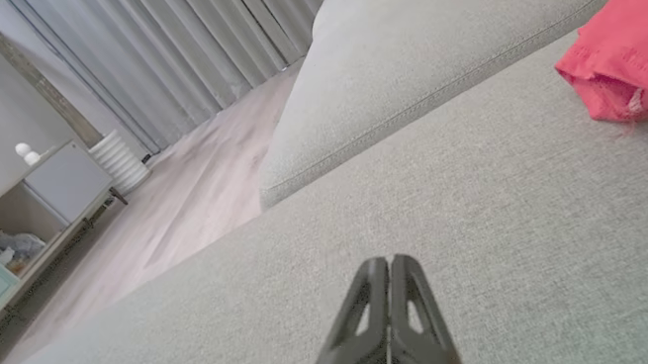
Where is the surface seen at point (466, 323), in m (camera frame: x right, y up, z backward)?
(0.060, -0.060, -0.195)

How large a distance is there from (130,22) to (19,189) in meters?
1.59

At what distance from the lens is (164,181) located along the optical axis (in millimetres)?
2990

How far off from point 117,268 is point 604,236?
2.21 metres

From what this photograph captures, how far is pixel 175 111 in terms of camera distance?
3.97 meters

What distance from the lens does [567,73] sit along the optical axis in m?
0.28

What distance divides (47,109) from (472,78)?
350.1cm

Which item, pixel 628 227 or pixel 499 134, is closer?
pixel 628 227

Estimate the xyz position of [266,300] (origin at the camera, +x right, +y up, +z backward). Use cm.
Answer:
(-3.6, -7.4, -30.7)

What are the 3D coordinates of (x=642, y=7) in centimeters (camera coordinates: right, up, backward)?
(15.8, 8.8, -23.2)

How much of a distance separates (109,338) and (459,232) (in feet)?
1.11

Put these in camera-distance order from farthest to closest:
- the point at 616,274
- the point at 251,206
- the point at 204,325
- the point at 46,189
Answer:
the point at 46,189, the point at 251,206, the point at 204,325, the point at 616,274

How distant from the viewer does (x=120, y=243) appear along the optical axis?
8.049ft

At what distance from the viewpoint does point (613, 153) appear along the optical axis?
0.731 ft

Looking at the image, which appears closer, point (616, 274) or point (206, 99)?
point (616, 274)

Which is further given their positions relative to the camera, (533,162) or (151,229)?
(151,229)

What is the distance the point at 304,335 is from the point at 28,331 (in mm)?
2375

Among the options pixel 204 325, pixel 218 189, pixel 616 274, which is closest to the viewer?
pixel 616 274

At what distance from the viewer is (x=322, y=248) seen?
1.043 feet

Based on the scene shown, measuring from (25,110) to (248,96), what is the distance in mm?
1369

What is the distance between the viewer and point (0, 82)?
3251 millimetres

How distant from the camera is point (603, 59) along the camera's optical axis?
0.731ft

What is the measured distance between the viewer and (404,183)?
0.32m
